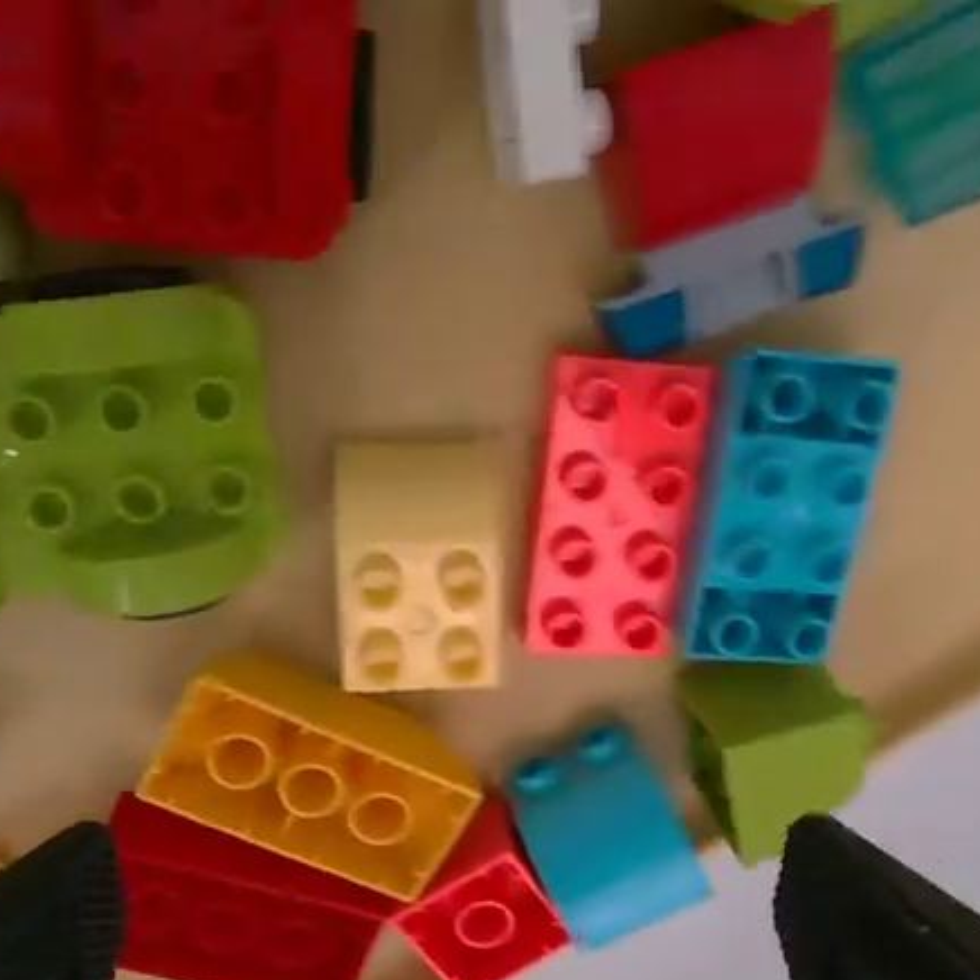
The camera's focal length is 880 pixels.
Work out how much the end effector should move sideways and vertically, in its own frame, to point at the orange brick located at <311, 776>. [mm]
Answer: Move the gripper 31 millimetres left and 55 millimetres down.
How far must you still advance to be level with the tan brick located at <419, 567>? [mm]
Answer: About 83 millimetres.
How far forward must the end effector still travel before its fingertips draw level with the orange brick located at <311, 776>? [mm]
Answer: 79 millimetres.
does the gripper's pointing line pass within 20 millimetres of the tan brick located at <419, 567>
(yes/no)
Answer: yes
